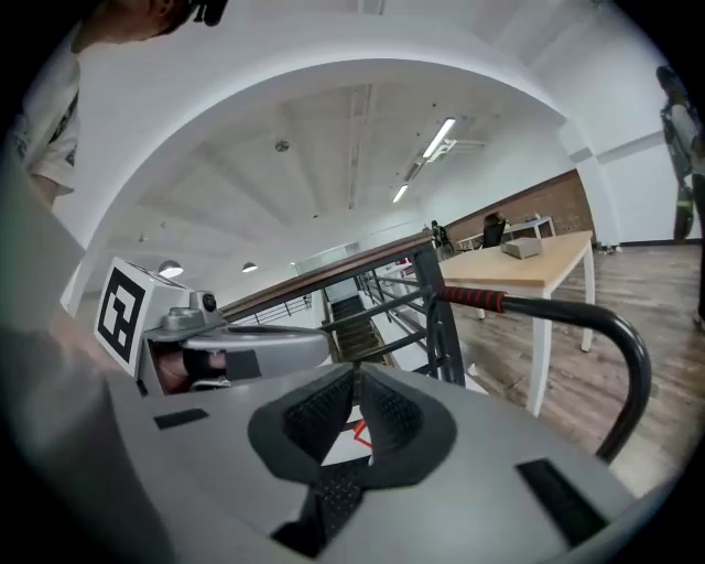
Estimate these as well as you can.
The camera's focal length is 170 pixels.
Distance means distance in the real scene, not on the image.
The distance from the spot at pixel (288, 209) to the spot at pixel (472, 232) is 5.86 meters.
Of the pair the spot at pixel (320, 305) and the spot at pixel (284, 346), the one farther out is the spot at pixel (320, 305).
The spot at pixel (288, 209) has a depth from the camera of 4.86 meters.
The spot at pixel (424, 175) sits 4.77 meters from the camera.
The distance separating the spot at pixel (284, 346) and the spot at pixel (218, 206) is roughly 4.88 meters.
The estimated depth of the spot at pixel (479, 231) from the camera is 4.13 meters.
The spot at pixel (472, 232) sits 4.45 meters from the camera.
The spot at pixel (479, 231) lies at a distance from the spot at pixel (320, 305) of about 5.37 meters.
